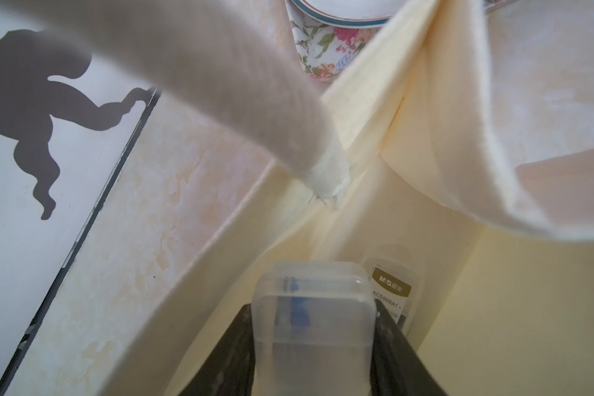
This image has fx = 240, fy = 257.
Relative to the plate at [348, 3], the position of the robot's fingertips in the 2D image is lower.
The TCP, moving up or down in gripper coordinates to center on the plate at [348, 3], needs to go 4.9 inches up.
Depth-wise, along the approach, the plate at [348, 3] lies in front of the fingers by 7.1 inches.
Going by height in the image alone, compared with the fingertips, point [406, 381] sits lower.
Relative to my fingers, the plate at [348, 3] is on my right.
